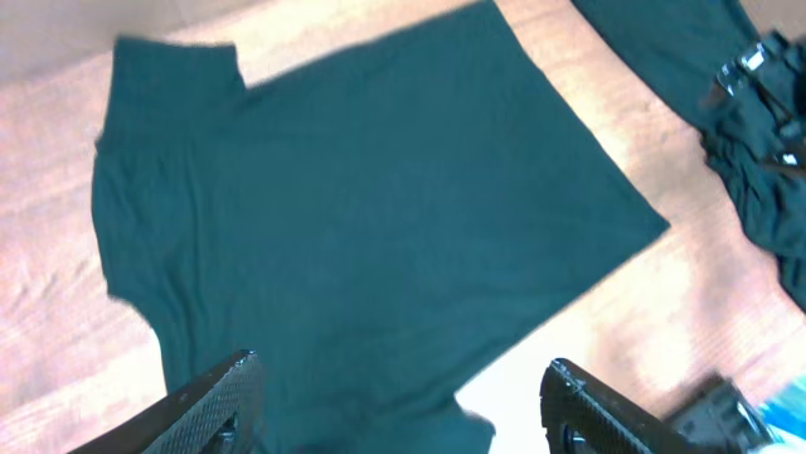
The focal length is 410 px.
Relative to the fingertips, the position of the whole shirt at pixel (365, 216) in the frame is higher.
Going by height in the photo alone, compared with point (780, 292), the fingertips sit lower.
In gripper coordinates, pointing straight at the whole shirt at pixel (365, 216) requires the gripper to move down.
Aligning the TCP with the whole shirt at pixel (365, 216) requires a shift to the left.
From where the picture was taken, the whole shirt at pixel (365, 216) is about 516 millimetres away.
